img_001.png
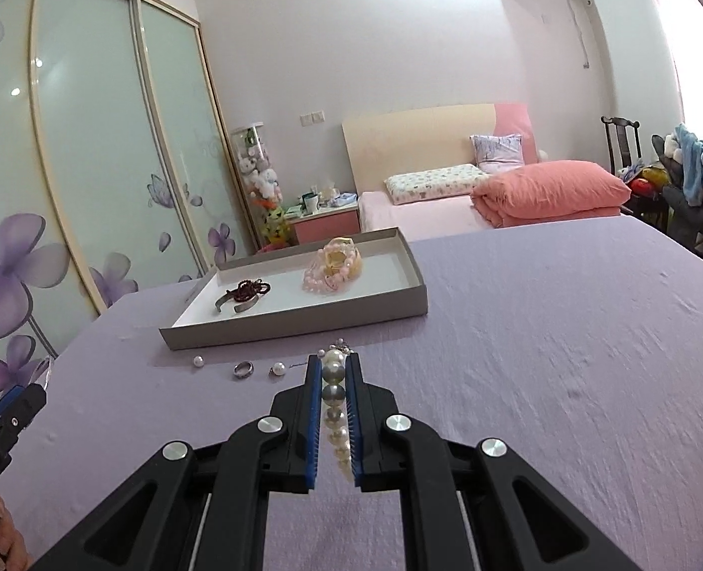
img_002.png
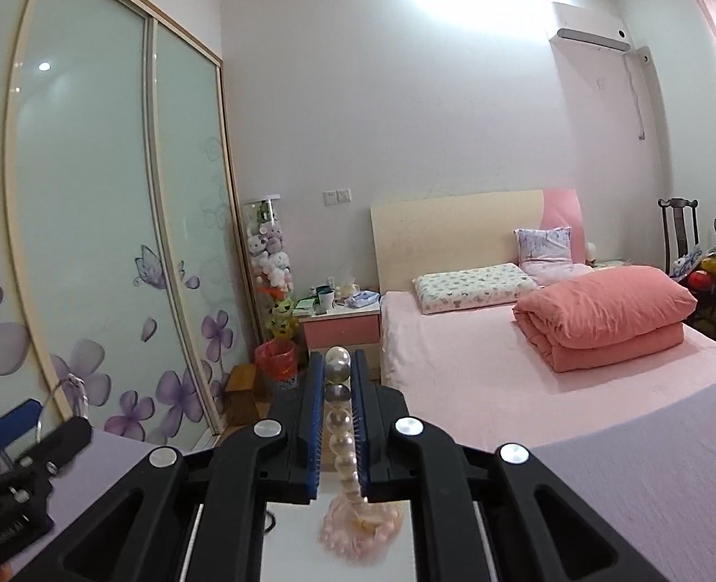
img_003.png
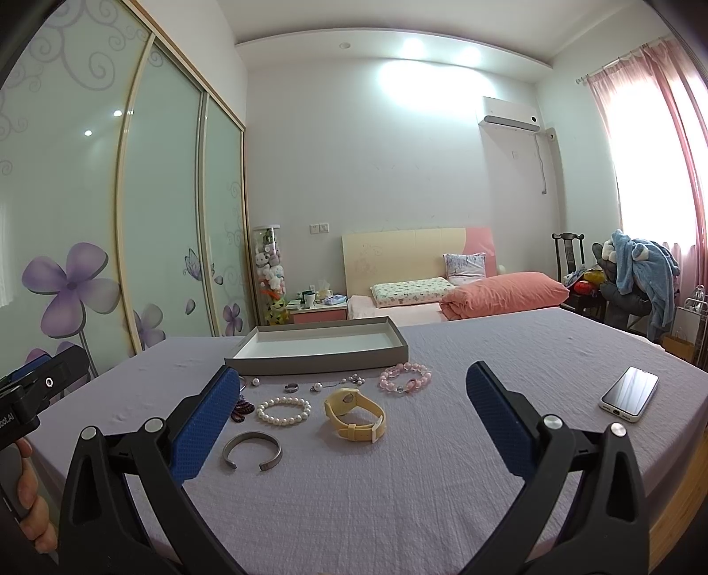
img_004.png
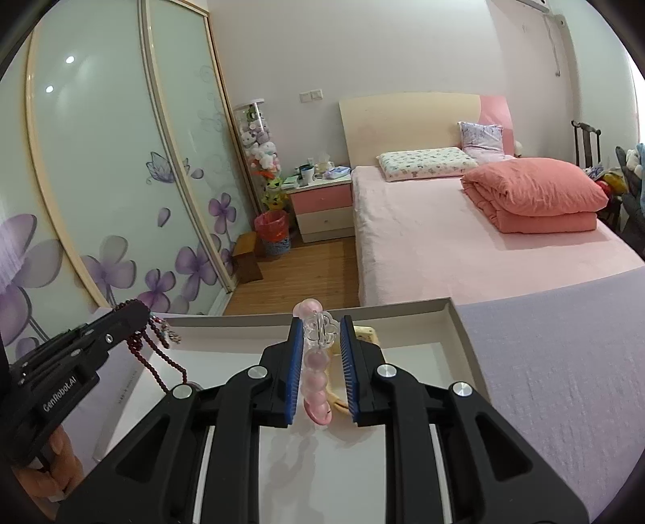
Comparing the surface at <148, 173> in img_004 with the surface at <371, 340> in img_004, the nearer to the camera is the surface at <371, 340> in img_004.
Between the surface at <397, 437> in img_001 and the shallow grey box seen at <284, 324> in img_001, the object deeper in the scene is the shallow grey box seen at <284, 324> in img_001.
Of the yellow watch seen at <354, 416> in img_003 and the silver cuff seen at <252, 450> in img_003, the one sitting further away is the yellow watch.
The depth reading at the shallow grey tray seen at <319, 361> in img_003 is 45 centimeters.
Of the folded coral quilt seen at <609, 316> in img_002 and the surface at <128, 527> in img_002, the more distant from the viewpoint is the folded coral quilt seen at <609, 316> in img_002.
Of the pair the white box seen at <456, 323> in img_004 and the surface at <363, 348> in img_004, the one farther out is the white box seen at <456, 323> in img_004.
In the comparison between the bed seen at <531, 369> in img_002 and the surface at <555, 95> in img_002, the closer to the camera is the bed seen at <531, 369> in img_002.
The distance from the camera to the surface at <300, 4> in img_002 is 180 centimeters.
